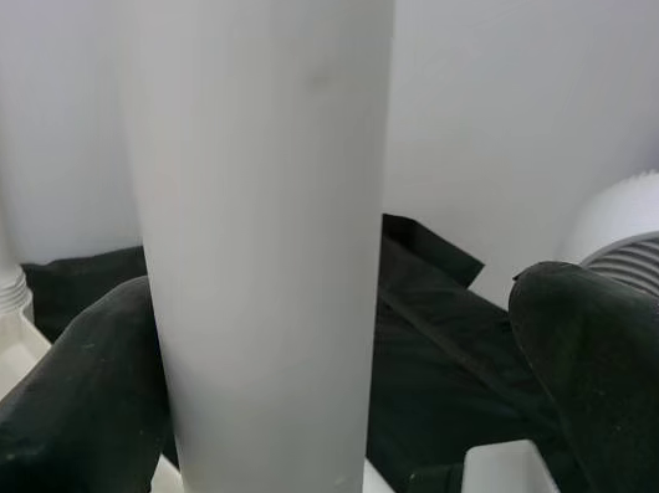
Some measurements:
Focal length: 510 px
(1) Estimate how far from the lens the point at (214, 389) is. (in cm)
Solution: 7.1
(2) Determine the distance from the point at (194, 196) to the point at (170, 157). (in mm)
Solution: 6
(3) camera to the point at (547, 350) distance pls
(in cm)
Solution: 8.6
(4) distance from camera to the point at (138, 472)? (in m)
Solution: 0.068
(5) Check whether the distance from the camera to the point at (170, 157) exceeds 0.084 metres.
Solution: no
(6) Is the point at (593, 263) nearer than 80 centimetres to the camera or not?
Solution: yes
